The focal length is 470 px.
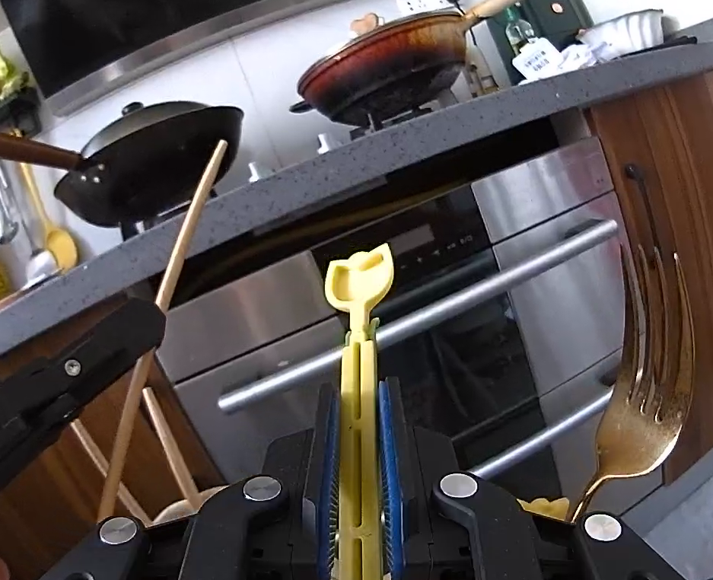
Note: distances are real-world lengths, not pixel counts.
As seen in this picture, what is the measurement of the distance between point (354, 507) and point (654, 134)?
2.172 ft

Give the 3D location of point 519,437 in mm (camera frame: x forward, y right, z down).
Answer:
(568, 213, 194)

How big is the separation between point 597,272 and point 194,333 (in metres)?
0.492

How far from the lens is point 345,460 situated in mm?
107

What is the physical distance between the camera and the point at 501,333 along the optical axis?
53.8 centimetres

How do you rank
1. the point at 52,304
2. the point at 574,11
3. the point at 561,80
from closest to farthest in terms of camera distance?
the point at 52,304 → the point at 561,80 → the point at 574,11

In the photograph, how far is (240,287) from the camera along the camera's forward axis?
479mm

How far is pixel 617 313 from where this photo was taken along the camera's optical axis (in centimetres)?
56.3

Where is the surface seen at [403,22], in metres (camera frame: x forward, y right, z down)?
(0.622, 0.070, -0.402)

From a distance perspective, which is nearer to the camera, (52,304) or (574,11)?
(52,304)

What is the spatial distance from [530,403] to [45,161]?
0.696 meters

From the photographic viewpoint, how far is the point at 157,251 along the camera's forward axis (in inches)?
16.98

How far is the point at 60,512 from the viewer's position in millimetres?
475

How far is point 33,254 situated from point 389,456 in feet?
3.714

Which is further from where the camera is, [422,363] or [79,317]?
[422,363]

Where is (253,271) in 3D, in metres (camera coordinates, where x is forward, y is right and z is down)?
(0.483, -0.108, -0.019)

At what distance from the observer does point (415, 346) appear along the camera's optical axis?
1.712ft

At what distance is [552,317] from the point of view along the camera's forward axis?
1.788 feet

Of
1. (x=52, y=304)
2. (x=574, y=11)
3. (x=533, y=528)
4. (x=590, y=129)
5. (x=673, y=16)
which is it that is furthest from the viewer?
(x=574, y=11)

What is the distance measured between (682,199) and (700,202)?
4.7 cm

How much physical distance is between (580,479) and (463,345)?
0.998 feet

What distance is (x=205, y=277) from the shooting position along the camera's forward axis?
1.683ft

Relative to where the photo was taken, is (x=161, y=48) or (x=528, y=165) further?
(x=161, y=48)
